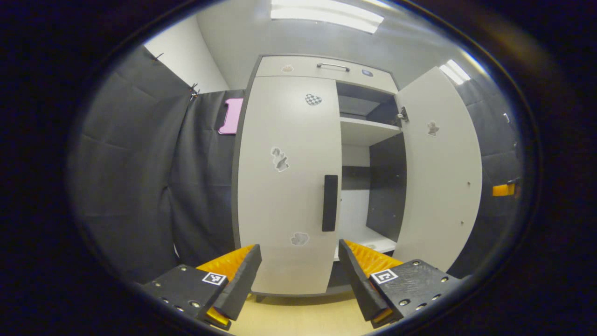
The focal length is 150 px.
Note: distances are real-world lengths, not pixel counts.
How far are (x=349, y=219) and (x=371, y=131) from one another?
460 mm

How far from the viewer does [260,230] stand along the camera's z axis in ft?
1.098

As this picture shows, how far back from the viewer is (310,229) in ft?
1.120

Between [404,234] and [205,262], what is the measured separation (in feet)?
3.889

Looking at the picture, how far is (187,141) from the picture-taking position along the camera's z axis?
0.801m

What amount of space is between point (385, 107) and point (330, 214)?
52.4cm

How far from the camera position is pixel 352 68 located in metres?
0.402

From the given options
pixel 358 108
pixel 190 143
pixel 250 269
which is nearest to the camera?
pixel 250 269

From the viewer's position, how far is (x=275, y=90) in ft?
1.214

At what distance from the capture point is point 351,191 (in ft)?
2.154

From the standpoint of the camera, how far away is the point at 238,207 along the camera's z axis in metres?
0.337

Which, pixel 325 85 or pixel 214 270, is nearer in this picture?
pixel 214 270

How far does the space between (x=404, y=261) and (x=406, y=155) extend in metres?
0.411

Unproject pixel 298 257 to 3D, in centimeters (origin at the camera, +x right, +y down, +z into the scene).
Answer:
(0.2, 26.1, 33.3)

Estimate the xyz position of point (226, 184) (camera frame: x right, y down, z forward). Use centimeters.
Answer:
(-43.3, 9.2, 83.8)

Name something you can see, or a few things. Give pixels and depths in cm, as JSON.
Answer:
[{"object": "shelves", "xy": [366, 130], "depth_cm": 46.3}, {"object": "shoe cabinet", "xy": [322, 70], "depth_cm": 39.0}]

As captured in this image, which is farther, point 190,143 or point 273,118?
point 190,143

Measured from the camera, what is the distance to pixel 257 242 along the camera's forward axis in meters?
0.331
